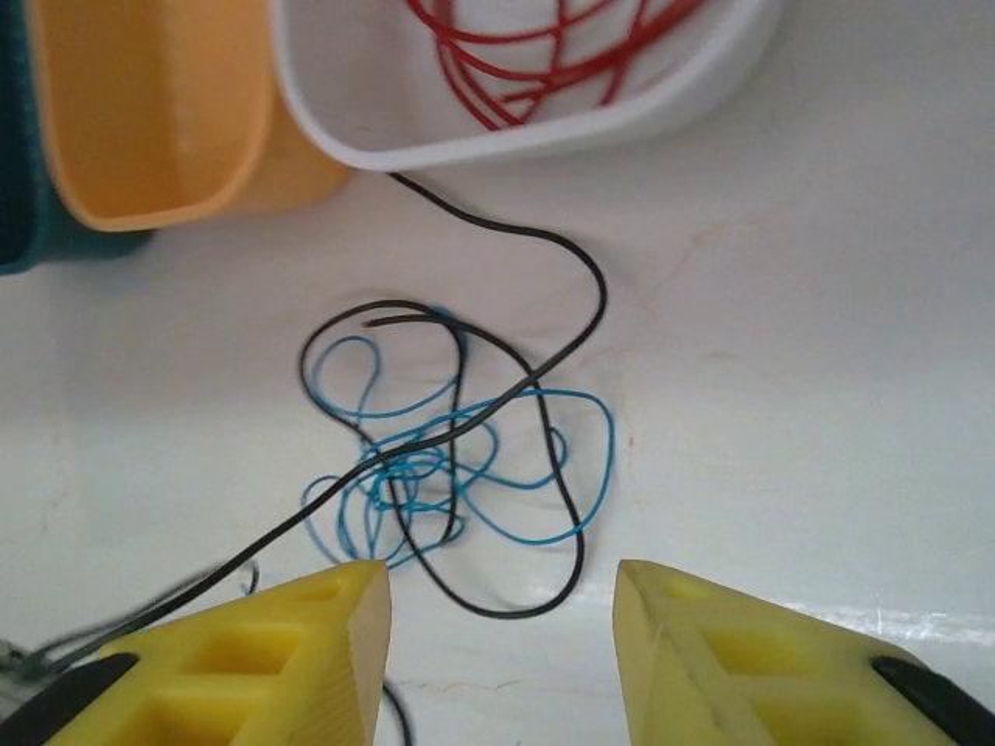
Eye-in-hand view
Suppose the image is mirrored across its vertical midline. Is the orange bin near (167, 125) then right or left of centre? right
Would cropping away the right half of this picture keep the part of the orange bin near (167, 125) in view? yes
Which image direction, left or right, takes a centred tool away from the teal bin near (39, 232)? right
